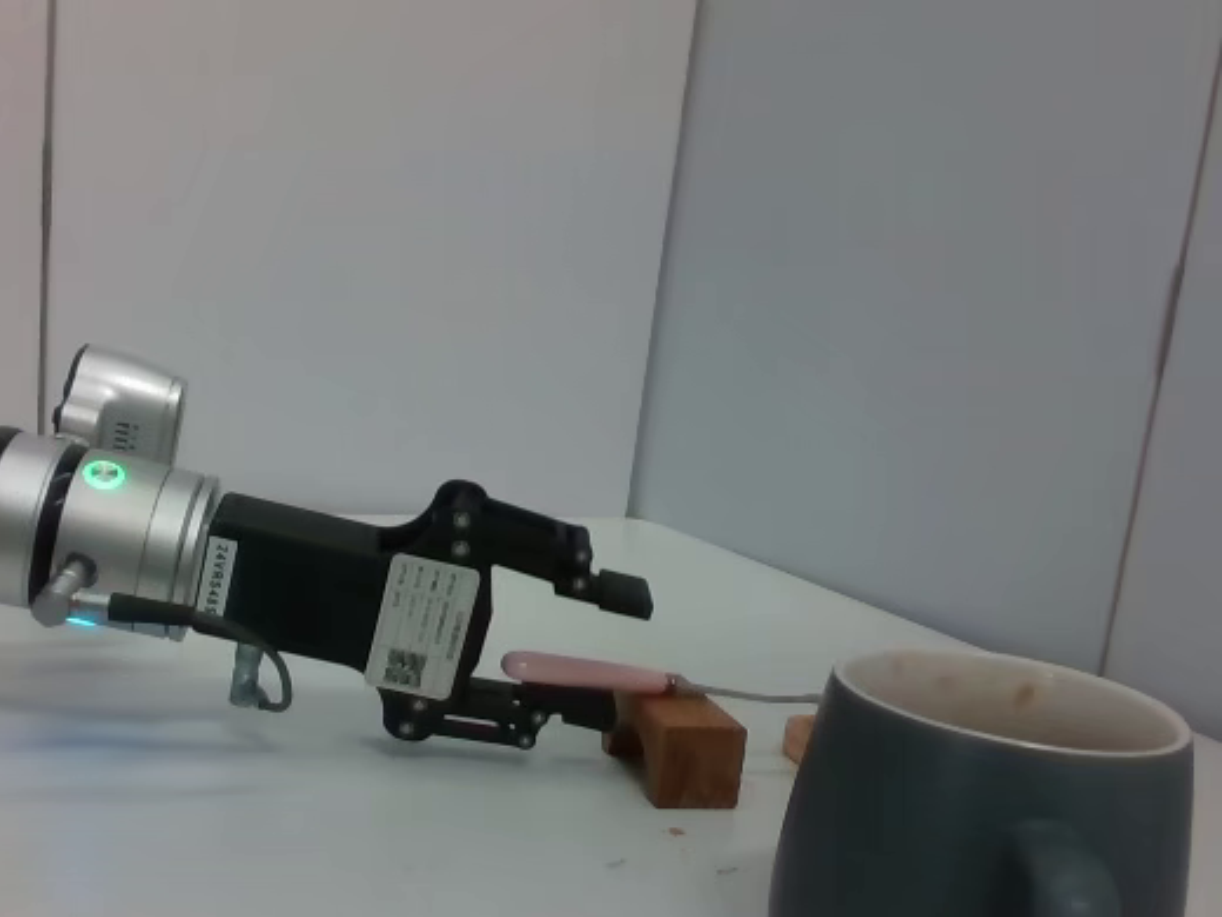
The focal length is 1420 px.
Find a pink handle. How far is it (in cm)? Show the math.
Position in the image: (541, 668)
Edges: (501, 663), (669, 684)
Size in pixels = sqrt((669 - 501)^2 + (684 - 663)^2) = 169 px
Actual size: about 6.1 cm
Distance from the camera = focal length * actual size / size in pixels = 1420 * 6.1 / 169 = 51.3 cm
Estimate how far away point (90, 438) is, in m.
0.50
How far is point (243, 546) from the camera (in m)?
0.46
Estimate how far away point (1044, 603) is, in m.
0.73
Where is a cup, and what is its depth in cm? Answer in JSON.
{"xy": [978, 906], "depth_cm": 29.9}
